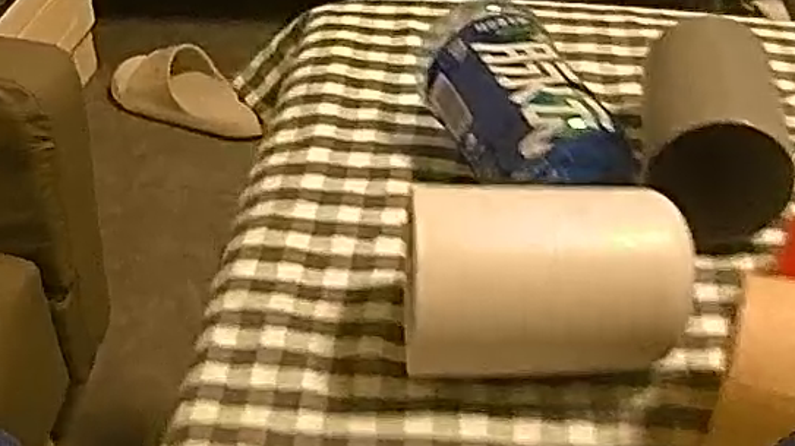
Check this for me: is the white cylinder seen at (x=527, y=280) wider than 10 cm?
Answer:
no
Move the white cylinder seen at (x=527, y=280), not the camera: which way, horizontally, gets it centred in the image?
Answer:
left
